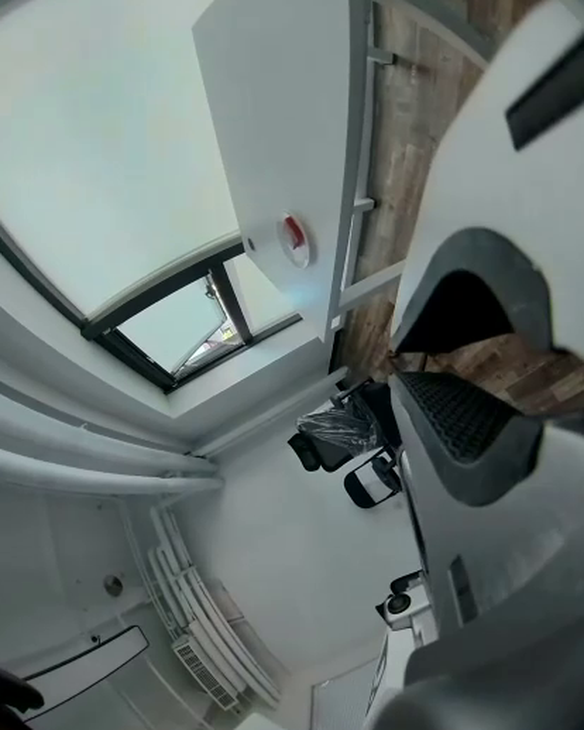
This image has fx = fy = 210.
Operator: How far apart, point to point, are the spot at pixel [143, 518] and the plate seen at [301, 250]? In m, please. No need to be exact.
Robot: 3.0 m.
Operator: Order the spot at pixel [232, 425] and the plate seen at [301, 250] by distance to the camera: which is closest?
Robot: The plate seen at [301, 250].
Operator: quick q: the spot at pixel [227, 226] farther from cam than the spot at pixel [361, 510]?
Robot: No.
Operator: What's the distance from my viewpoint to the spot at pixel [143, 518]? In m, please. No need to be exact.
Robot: 1.8 m.
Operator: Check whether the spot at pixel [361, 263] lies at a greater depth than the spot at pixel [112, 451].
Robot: Yes.
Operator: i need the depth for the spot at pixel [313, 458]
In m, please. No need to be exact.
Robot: 1.7 m.
